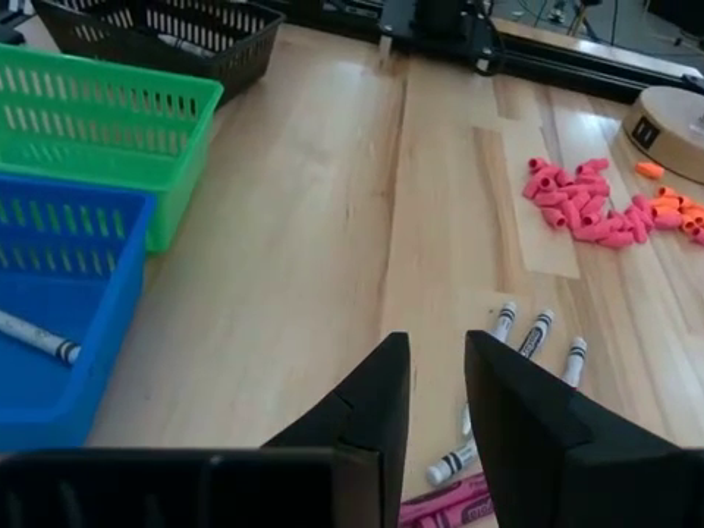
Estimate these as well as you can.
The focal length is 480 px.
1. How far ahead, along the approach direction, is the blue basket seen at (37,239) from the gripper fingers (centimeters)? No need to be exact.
12 centimeters.
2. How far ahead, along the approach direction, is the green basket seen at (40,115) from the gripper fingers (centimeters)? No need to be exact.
22 centimeters.
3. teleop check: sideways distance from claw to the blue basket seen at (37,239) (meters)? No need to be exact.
From here, 0.18 meters to the left.
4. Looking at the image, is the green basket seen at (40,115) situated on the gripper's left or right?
Left, as far as I can tell.
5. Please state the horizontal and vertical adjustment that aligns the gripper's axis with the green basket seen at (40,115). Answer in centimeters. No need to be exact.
Shift 24 centimeters to the left and 4 centimeters up.
